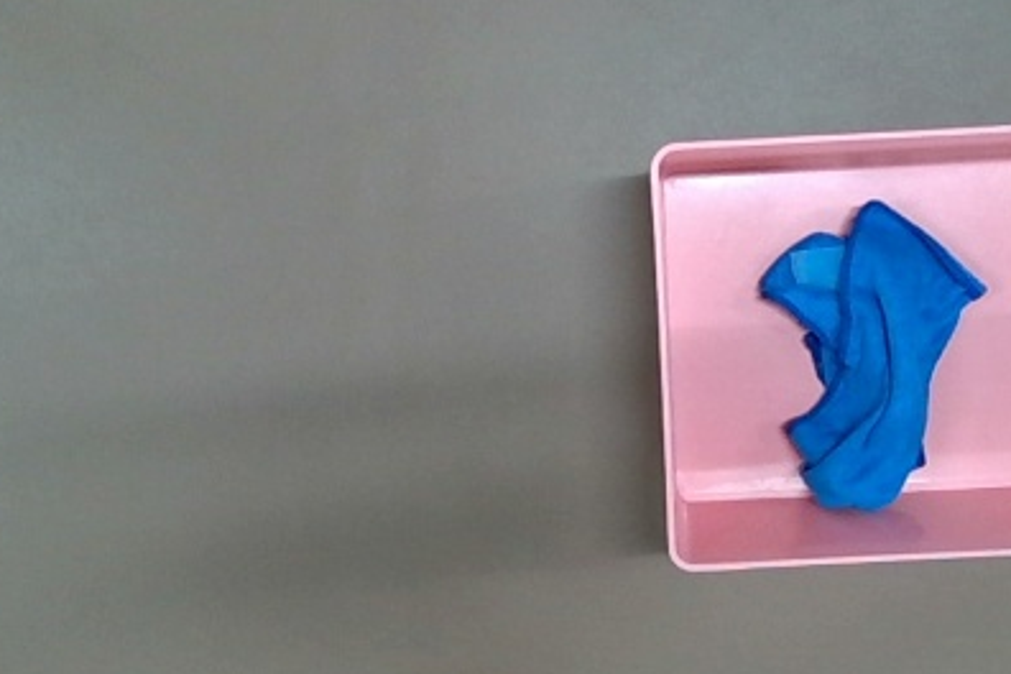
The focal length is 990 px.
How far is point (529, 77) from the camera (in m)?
0.62
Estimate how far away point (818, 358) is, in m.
0.63
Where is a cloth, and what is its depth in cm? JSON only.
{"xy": [866, 358], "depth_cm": 60.8}
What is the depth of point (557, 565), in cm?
67.1
